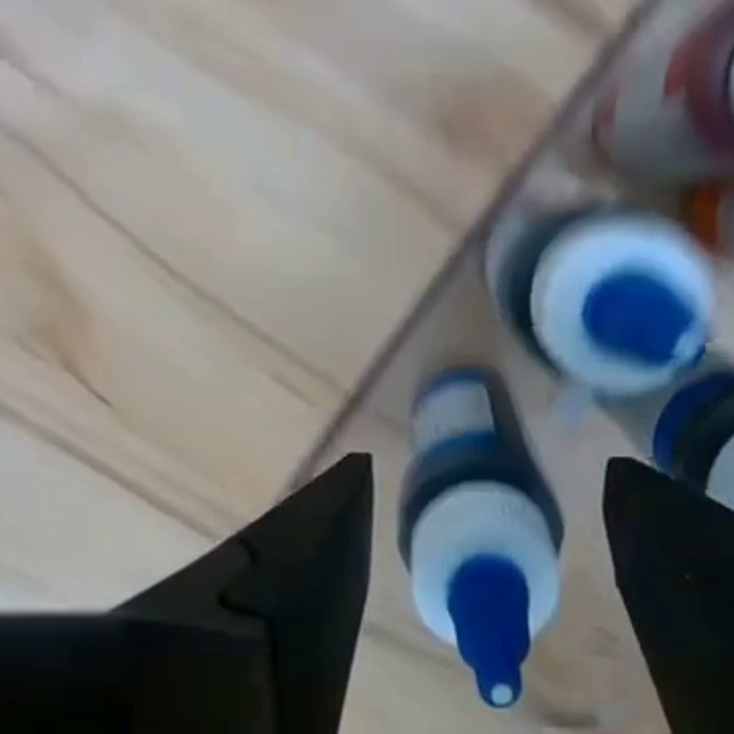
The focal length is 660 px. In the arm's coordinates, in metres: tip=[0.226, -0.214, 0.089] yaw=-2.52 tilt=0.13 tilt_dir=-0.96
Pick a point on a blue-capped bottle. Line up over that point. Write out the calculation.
Blue-capped bottle: pixel (480, 551)
Going straight down, the gripper lands at: (479, 417)
Gap right in the image ≈ -0.003 m
Gap up in the image ≈ -0.014 m
Image right, in the arm's axes = (cos(yaw), sin(yaw)) = (cos(-2.52), sin(-2.52)) = (-0.813, -0.582)
Image up, in the arm's axes = (-sin(yaw), cos(yaw)) = (0.582, -0.813)
Move = gap right * image right + gap up * image up = -0.003 * (-0.813, -0.582) + (-0.014) * (0.582, -0.813) = (-0.006, 0.013) m
Goal = tip + move = (0.226, -0.214) + (-0.006, 0.013) = (0.220, -0.201) m
Length of the move = sqrt((-0.006)^2 + 0.013^2) = 0.014 m
Already lined up (within 0.02 m)? 0.014 < 0.02, so yes
